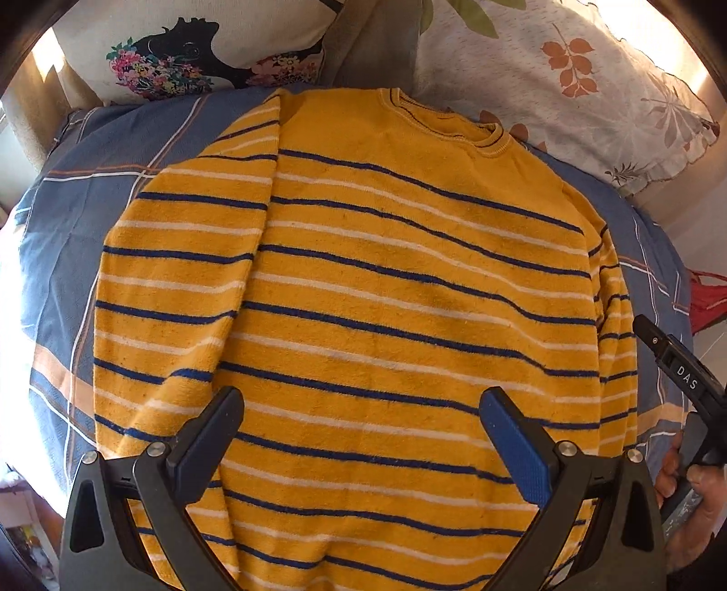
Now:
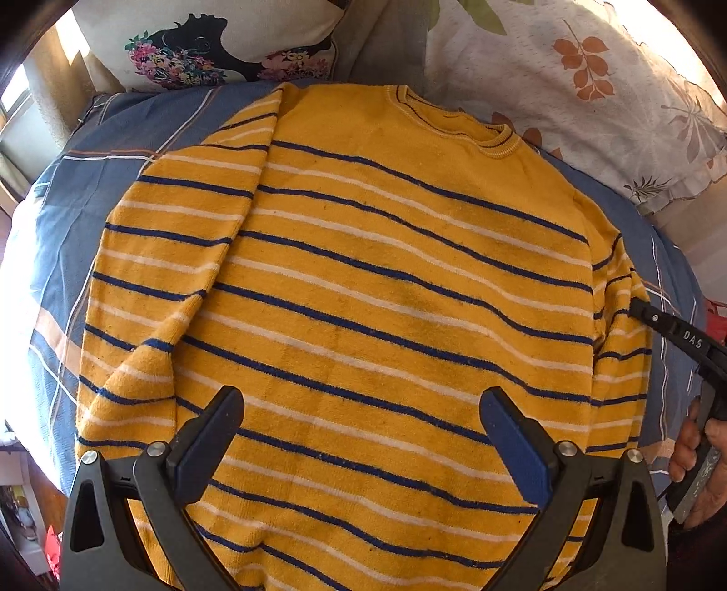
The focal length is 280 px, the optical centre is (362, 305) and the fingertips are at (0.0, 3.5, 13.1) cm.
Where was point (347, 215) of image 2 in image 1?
[367, 222]
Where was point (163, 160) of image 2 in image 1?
[164, 175]
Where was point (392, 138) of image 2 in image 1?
[400, 144]
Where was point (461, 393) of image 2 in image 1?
[491, 381]
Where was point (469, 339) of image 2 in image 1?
[494, 331]
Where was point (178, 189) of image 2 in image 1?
[185, 204]
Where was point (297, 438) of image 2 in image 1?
[349, 446]
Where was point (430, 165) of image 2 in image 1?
[438, 169]
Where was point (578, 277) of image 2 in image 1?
[577, 265]
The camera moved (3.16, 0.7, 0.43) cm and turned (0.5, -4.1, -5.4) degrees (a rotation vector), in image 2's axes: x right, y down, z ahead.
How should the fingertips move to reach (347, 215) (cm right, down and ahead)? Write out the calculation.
In image 1: (367, 222)
Lens distortion: small
With the camera's turn undone = (367, 222) rotated by (-0.5, 4.1, 5.4) degrees = (395, 226)
Shift in x = 395 − 347 = 48 px
Pixels from centre = 395 − 362 = 33 px
Depth = (focal length × move right − pixels from centre × move ahead) / shift = (280 × 3.16 − 33 × 0.43) / 48 = (884.8 − 14.19) / 48 = 870.61 / 48 = 18.1 cm
Right of the camera ≈ -1.0 cm
Down from the camera ≈ -6.1 cm
Offset = (right, down, depth) − fingertips = (-1.0, -6.1, 18.1) − (0.0, 3.5, 13.1) = (-1.0, -9.6, 5.0) cm
If I closed now, would that point be between the fingertips? no
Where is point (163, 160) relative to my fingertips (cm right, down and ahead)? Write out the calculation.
In image 1: (164, 175)
Lens distortion: too large to triangulate
Depth ≈ 15.1 cm
Right of the camera ≈ -15.2 cm
Down from the camera ≈ -11.0 cm
Offset = (right, down, depth) − fingertips = (-15.2, -11.0, 15.1) − (0.0, 3.5, 13.1) = (-15.2, -14.5, 2.0) cm
If I closed now, would that point be between the fingertips? no
